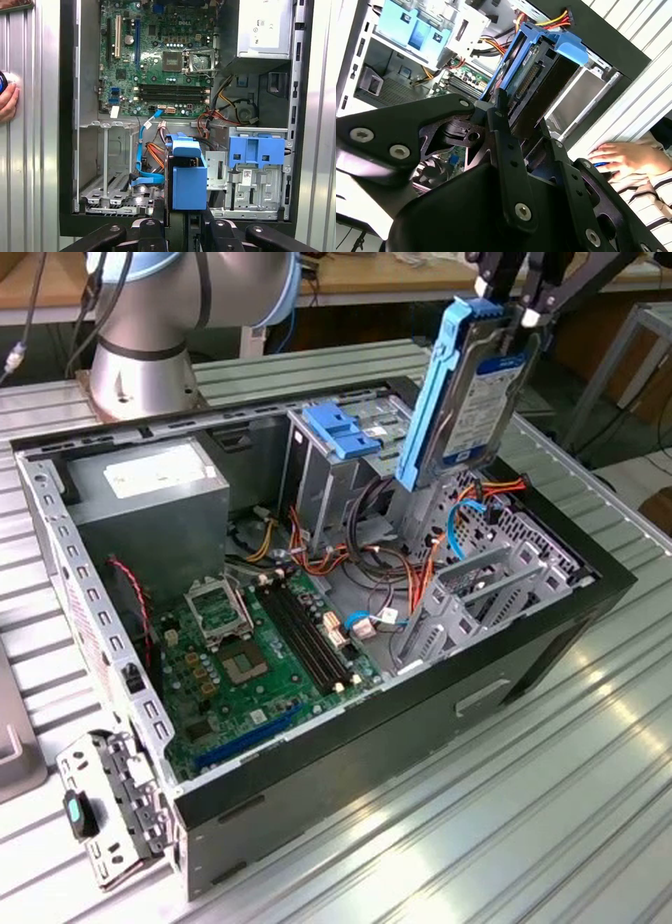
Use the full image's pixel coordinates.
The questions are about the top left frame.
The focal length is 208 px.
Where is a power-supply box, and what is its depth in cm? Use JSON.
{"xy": [262, 29], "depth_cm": 30.5}
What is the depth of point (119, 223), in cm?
30.6
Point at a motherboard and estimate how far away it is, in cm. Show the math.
Location: (157, 57)
Edge pixels: (99, 56), (215, 61)
Size in pixels = √((215 − 99)² + (61 − 56)²) = 116 px
Real size ≈ 24.4 cm
Depth = focal length × real size / size in pixels = 208 × 24.4 / 116 = 43.8 cm
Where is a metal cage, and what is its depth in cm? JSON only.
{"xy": [251, 189], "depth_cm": 31.5}
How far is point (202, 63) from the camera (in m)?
0.440
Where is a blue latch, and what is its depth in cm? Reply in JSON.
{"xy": [256, 149], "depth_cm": 30.3}
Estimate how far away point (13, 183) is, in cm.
48.0
